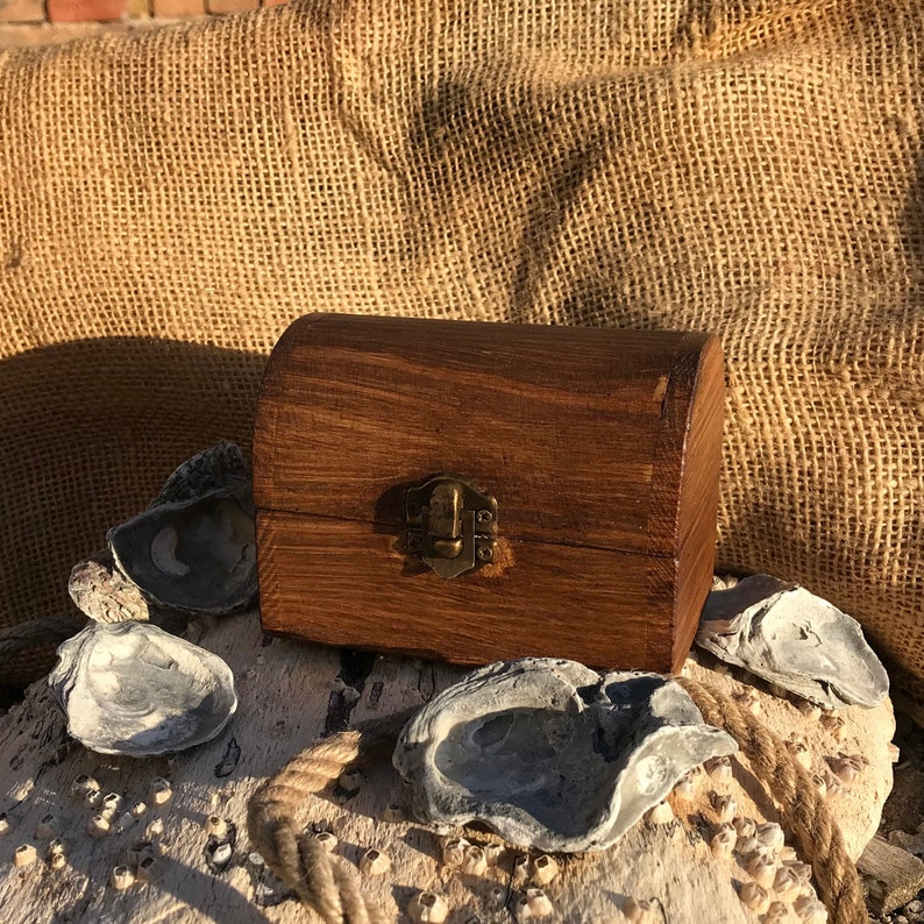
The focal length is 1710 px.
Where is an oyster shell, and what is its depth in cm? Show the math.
Position in the image: (552, 751)
Edge pixels: (393, 762), (731, 739)
Apparent size = √((731 - 393)² + (762 - 739)²) = 339 px
True size ≈ 8.3 cm
Distance from the camera = focal length · true size / apparent size = 1710 · 8.3 / 339 = 41.9 cm
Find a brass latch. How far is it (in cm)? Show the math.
Position in the image: (450, 524)
Edge pixels: (428, 481), (474, 568)
Apparent size = √((474 - 428)² + (568 - 481)²) = 98 px
True size ≈ 2.6 cm
Distance from the camera = focal length · true size / apparent size = 1710 · 2.6 / 98 = 45.4 cm
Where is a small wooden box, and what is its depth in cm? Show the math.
Position in the image: (509, 496)
Edge pixels: (254, 478), (715, 499)
Apparent size = √((715 - 254)² + (499 - 478)²) = 461 px
True size ≈ 12.5 cm
Distance from the camera = focal length · true size / apparent size = 1710 · 12.5 / 461 = 46.4 cm
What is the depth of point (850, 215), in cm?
52.7
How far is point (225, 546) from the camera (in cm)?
53.7
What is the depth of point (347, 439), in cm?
46.9
